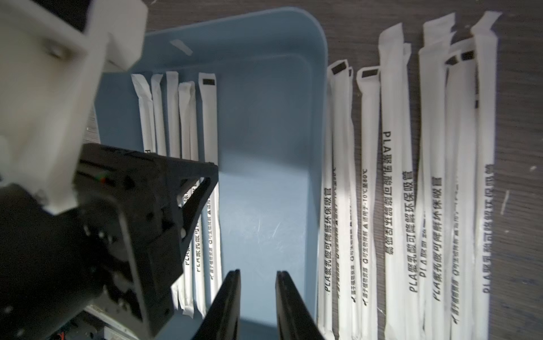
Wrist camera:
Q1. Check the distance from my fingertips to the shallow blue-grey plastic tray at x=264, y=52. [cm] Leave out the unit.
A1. 14.5

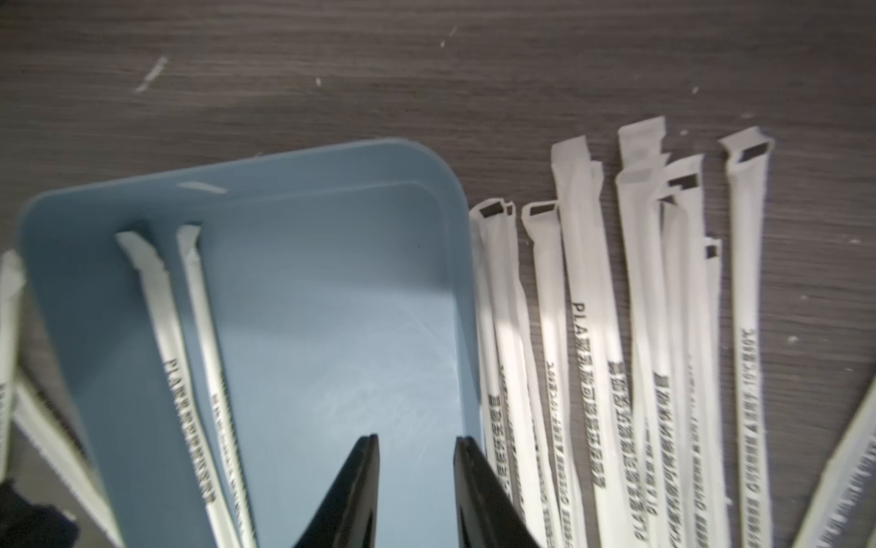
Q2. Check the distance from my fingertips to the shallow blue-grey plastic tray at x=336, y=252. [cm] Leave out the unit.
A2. 8.9

